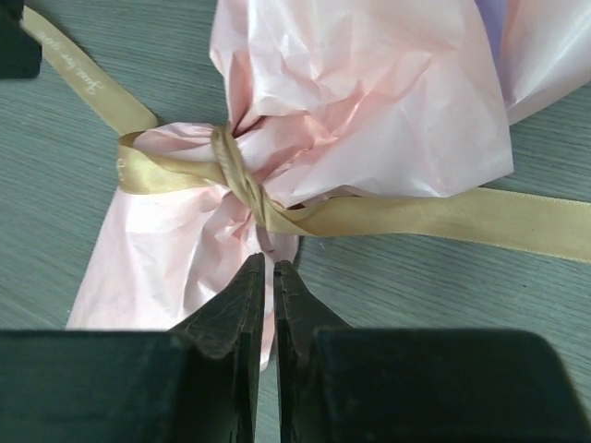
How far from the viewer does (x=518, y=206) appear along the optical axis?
7.33 inches

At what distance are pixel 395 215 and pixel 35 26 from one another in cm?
28.1

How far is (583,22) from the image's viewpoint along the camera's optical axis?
111mm

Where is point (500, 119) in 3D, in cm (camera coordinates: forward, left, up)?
(12.8, -6.4, 3.2)

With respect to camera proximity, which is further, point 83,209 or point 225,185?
point 83,209

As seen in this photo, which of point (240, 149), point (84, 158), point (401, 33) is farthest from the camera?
point (84, 158)

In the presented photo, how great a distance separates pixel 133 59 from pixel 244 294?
0.689ft

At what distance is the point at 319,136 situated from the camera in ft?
0.563

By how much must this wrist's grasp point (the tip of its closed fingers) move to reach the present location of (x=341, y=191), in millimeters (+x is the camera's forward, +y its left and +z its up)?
(7, -28, 29)

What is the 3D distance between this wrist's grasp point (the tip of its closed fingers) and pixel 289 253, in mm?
59

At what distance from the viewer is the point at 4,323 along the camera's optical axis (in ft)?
1.007

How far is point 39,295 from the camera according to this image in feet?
0.956

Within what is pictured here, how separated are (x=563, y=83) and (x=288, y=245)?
129 millimetres

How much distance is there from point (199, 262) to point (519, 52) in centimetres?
14.3

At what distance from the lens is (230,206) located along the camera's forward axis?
0.178m

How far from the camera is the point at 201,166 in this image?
173 millimetres

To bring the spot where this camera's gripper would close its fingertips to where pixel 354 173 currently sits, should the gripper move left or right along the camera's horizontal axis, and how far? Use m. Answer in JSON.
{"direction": "right", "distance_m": 0.031}

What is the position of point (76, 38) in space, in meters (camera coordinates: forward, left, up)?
(0.264, 0.150, 0.125)

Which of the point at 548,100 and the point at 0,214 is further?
the point at 0,214

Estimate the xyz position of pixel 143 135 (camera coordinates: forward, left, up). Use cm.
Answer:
(18.9, 7.4, 4.2)

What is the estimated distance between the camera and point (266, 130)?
170mm

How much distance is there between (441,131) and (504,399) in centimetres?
11.8

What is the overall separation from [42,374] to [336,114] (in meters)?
0.147

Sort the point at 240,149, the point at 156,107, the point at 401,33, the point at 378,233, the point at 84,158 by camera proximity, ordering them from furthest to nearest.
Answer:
the point at 84,158, the point at 156,107, the point at 378,233, the point at 240,149, the point at 401,33

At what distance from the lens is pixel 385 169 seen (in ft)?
0.463

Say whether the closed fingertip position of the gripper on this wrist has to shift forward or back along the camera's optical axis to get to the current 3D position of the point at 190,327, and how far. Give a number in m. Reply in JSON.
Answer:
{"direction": "back", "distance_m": 0.067}
